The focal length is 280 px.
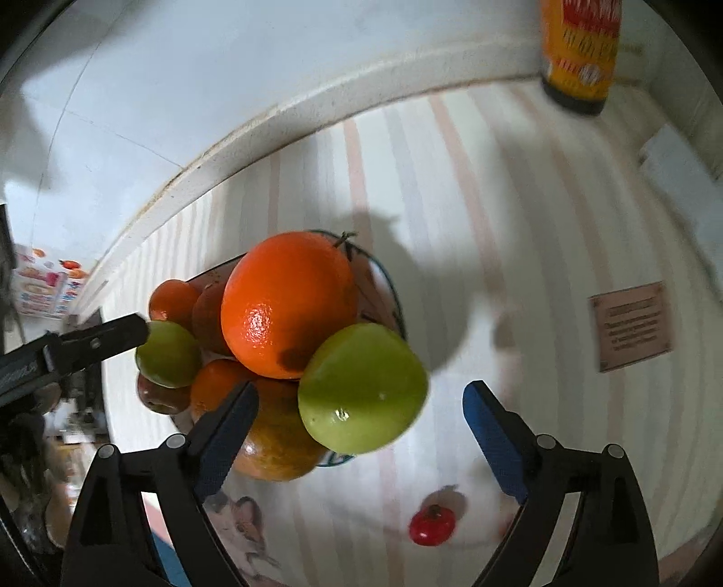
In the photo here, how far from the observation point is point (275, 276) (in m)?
0.129

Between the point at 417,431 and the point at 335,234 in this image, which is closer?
the point at 417,431

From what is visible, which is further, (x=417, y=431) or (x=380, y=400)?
(x=417, y=431)

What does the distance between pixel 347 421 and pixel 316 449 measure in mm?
43

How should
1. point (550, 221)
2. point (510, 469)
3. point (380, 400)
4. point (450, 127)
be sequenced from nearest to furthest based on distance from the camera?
point (510, 469) → point (380, 400) → point (550, 221) → point (450, 127)

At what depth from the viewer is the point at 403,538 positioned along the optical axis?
0.155 meters

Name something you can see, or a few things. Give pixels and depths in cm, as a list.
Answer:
- round green apple [361, 389]: 10.5 cm
- small red tomato [432, 524]: 13.4 cm

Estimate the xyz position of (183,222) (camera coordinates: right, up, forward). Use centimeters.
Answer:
(-23.9, 11.3, 31.1)

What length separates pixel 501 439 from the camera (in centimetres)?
7.4

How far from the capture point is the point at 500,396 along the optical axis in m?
0.151

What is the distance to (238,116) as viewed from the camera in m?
0.196

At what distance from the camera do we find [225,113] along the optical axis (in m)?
0.189

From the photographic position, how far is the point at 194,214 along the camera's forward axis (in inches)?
11.89

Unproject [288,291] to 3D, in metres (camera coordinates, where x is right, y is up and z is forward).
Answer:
(-0.033, 0.007, 0.128)

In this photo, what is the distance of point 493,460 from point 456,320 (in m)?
0.103

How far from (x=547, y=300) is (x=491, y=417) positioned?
107 millimetres

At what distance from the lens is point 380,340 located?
4.56 inches

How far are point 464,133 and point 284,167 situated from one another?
0.566 ft
